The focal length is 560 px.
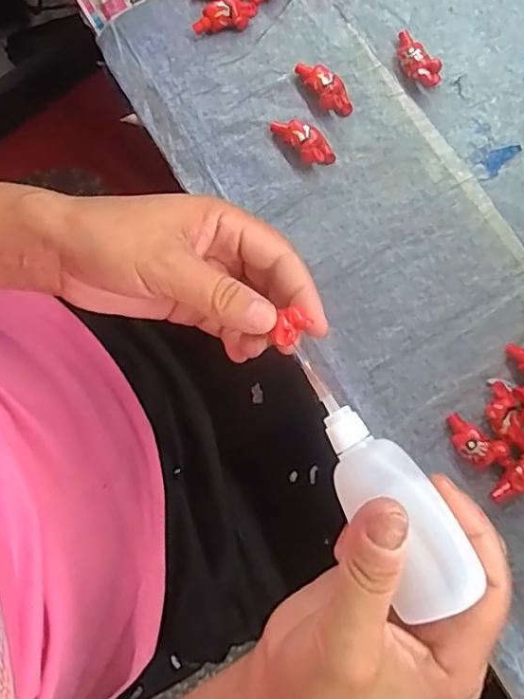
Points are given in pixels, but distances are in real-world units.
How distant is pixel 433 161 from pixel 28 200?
230 mm

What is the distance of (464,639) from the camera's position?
0.240m

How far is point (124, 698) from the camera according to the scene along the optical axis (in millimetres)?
456

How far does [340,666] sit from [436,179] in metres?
0.245

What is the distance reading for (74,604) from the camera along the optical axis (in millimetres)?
367

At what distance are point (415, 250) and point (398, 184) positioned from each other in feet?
0.138

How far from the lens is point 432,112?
0.320m

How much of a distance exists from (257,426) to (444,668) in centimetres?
25.3

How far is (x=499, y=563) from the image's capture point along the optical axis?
233 mm

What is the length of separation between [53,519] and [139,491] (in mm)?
60

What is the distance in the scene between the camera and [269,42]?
0.324 meters

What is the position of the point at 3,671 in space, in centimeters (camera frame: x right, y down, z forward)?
(-10.5, 12.4, 27.2)

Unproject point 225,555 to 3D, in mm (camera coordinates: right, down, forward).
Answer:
(-24, 134, 442)

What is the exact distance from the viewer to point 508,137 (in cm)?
32.0

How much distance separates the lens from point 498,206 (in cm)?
32.1

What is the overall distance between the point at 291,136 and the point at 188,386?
0.686ft

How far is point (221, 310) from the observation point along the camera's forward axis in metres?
0.263

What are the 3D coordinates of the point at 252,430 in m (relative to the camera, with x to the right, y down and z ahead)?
(-0.005, 0.054, 0.476)
